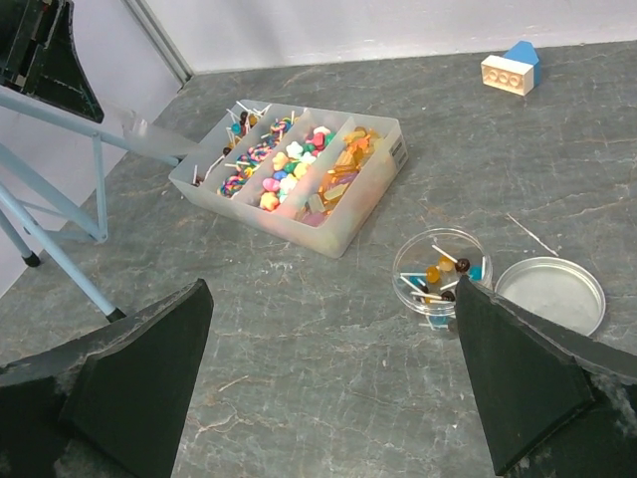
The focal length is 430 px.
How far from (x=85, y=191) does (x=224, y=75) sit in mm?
356

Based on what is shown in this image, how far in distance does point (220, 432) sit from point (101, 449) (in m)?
0.358

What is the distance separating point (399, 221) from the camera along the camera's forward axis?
0.477 m

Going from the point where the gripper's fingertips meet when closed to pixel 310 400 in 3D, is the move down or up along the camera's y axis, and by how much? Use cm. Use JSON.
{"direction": "down", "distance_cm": 13.0}

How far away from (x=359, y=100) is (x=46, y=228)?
1.835ft

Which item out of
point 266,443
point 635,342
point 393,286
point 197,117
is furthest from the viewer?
point 197,117

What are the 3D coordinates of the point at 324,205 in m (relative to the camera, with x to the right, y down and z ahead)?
(0.008, -0.039, 0.499)

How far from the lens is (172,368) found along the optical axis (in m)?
0.116

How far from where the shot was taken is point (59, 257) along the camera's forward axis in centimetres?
49.8

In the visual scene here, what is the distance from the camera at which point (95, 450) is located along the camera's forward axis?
0.080m

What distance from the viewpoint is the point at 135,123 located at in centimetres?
52.8

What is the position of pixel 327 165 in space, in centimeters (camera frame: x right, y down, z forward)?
(1.2, -8.9, 52.4)

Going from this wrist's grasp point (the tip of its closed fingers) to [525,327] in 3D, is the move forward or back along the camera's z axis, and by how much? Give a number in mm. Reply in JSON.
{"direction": "back", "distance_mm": 54}

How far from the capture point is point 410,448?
334 mm

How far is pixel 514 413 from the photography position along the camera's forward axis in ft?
0.321

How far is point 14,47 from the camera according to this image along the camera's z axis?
1.290 ft

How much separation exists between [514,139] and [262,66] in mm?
563

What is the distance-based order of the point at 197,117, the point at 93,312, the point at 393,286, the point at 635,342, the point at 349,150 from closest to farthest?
1. the point at 635,342
2. the point at 393,286
3. the point at 349,150
4. the point at 93,312
5. the point at 197,117

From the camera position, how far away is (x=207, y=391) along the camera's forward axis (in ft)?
1.439

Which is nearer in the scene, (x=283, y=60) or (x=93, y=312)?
(x=93, y=312)

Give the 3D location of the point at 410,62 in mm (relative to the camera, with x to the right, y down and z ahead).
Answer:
(143, -273, 659)

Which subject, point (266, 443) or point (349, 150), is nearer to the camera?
point (266, 443)

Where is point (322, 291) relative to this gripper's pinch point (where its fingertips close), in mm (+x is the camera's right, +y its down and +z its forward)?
(1, 38, 309)

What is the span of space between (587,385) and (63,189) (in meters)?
0.921

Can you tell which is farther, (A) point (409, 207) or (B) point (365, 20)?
(B) point (365, 20)

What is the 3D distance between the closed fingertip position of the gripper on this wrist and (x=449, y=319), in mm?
260

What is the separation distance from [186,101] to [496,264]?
0.702 metres
